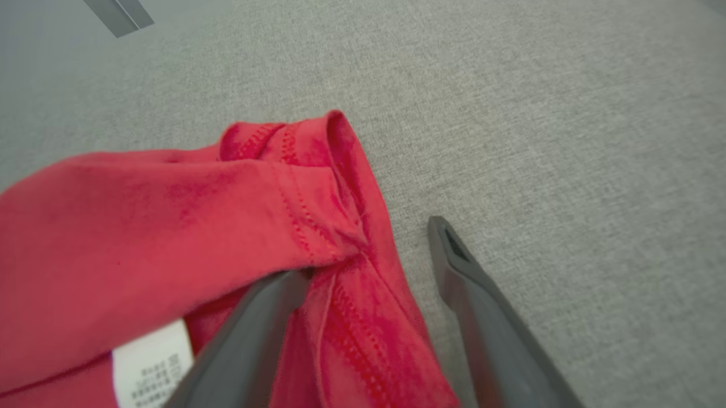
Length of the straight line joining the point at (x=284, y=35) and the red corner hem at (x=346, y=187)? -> roughly 128 millimeters
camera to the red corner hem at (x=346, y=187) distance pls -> roughly 102 millimeters
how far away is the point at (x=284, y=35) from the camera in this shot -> roughly 171 millimeters
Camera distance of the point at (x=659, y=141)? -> roughly 102 millimeters
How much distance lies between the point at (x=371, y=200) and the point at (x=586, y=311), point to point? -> roughly 74 millimeters
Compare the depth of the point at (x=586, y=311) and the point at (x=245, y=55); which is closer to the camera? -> the point at (x=586, y=311)
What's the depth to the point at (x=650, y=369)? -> roughly 72 millimeters
